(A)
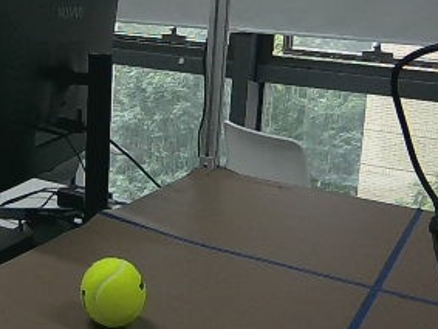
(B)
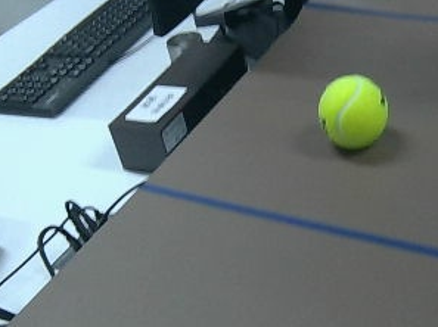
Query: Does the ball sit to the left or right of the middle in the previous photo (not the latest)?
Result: left
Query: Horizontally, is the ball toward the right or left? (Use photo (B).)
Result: right
